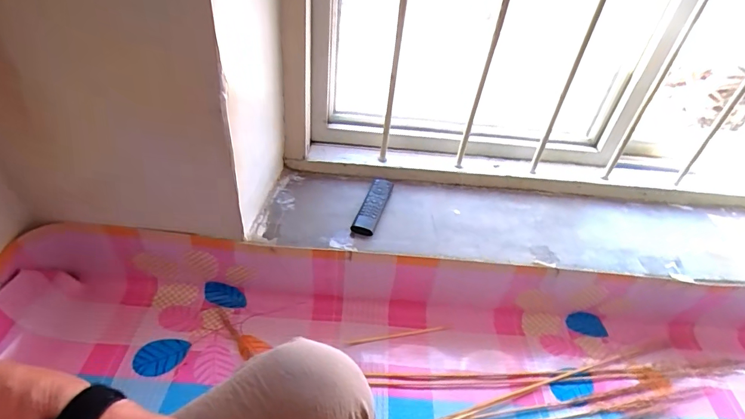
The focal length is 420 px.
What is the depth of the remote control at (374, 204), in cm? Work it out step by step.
Edge pixels: (385, 179), (359, 235)
Real size parallel to the image plane ≈ 12.4 cm
Size in the image = √((385 - 359)² + (235 - 179)²) = 62 px
Depth = focal length × real size / size in the image = 420 × 12.4 / 62 = 84.0 cm
